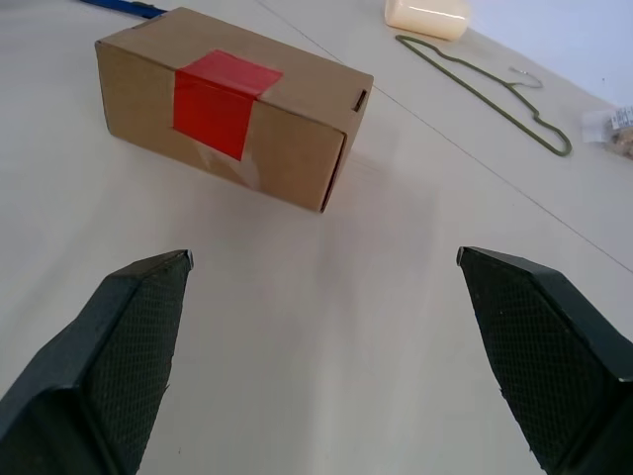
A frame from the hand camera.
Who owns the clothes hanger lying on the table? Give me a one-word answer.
Unknown

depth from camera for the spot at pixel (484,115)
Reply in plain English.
The distance between the lens and the spot at pixel (484,115) is 44.5 cm.

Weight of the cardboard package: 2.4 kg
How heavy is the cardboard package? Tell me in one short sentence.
The cardboard package weighs 2.4 kg.

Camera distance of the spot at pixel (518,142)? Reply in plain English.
The distance between the lens and the spot at pixel (518,142) is 41.6 cm.

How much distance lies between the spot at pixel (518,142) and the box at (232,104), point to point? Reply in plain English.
The Euclidean distance from the spot at pixel (518,142) to the box at (232,104) measures 34.0 cm.

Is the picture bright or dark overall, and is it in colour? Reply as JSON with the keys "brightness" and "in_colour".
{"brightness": "bright", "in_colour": true}

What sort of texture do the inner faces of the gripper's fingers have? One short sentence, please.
They have a fine, grid-like bumpy texture.

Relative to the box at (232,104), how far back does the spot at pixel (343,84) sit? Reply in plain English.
The spot at pixel (343,84) sits deeper in the scene than the box at (232,104), by 3.1 cm.

